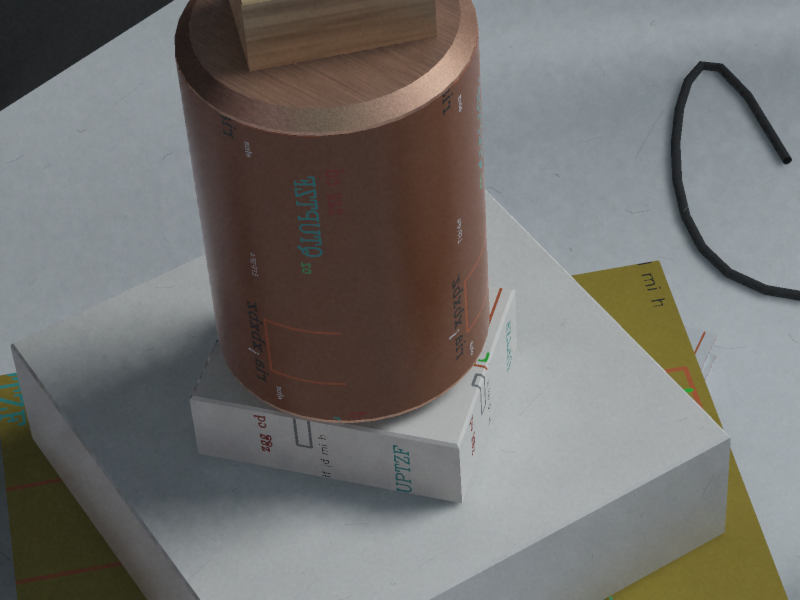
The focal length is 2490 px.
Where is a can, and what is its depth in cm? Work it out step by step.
Pixel: (341, 214)
Edges: (199, 214), (484, 203)
Apparent size = sqrt((484 - 199)**2 + (214 - 203)**2) = 285 px
Physical size ~ 7.2 cm
Distance from the camera = focal length * physical size / apparent size = 2490 * 7.2 / 285 = 62.9 cm
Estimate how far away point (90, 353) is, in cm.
71.3
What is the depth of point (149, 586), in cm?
69.2
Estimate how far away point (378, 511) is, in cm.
66.6
